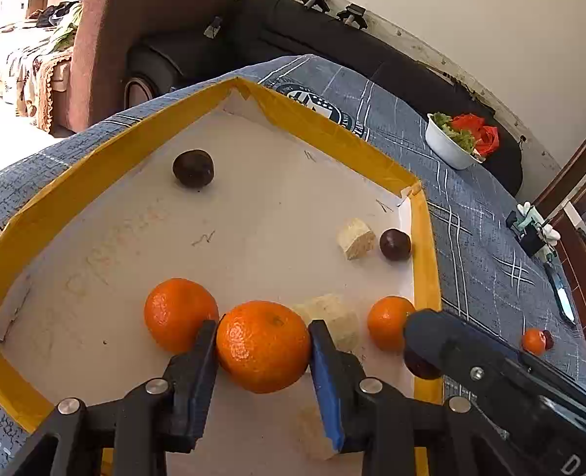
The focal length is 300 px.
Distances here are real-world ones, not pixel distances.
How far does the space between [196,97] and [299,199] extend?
124mm

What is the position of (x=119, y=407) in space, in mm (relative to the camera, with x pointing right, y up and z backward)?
(-44, -44, -60)

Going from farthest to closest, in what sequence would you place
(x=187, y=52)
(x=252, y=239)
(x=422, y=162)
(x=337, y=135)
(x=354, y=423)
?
(x=187, y=52)
(x=422, y=162)
(x=337, y=135)
(x=252, y=239)
(x=354, y=423)

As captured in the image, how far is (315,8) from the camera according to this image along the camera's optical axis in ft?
4.334

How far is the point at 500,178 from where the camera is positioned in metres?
1.381

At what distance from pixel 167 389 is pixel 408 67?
1673 millimetres

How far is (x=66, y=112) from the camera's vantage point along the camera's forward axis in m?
1.067

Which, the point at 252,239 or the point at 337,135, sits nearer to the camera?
the point at 252,239

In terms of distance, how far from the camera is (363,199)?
300 mm

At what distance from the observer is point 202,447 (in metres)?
0.106

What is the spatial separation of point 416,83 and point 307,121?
137.8 cm

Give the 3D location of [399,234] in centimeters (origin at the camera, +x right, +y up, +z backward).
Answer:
(9.1, 0.3, -24.6)

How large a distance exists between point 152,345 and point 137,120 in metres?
0.198

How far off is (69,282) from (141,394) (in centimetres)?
9.3

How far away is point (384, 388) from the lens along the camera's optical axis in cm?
7.6

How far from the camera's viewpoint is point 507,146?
1.322 m

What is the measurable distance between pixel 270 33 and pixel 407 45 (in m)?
0.762

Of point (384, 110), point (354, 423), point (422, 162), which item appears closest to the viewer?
point (354, 423)

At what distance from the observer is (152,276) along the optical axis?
14.9cm

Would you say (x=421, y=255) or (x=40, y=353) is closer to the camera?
(x=40, y=353)

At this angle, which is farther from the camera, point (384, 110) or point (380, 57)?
point (380, 57)

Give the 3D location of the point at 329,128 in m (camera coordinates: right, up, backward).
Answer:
(0.039, 0.115, -0.300)

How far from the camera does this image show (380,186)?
1.053 ft
